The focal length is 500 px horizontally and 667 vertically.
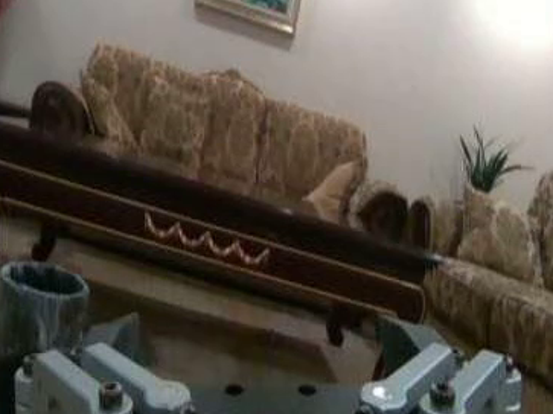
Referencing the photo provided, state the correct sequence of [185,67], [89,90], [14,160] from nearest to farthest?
[14,160]
[89,90]
[185,67]

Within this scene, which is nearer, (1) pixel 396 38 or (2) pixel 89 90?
(2) pixel 89 90

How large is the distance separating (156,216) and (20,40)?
96.99 inches

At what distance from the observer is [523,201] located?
3.94m

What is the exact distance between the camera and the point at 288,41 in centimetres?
373.4

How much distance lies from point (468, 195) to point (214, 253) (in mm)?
1563

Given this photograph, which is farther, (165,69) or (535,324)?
(165,69)

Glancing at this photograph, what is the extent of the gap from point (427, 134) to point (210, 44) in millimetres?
1763

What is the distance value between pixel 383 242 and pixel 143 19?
2514 mm

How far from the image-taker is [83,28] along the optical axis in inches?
137.51

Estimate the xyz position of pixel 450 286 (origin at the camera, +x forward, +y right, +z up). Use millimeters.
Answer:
(2346, 785, -270)

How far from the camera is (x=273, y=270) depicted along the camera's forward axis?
5.824 ft

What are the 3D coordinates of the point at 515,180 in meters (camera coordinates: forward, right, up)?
(4.011, 1.857, 0.165)

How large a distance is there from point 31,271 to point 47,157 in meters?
0.42

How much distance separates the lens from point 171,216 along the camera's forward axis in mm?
1709

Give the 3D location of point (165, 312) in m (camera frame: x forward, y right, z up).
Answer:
(2.204, -0.509, -0.356)

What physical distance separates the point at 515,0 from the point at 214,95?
8.061 ft

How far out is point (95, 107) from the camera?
281.9 cm

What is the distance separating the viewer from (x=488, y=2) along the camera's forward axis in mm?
3921

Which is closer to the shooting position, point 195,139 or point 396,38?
point 195,139

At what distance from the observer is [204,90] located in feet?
11.16

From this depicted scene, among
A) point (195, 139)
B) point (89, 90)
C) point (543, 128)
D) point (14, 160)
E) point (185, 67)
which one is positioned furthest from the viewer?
point (543, 128)

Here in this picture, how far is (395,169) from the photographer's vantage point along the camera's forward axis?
390.0 centimetres
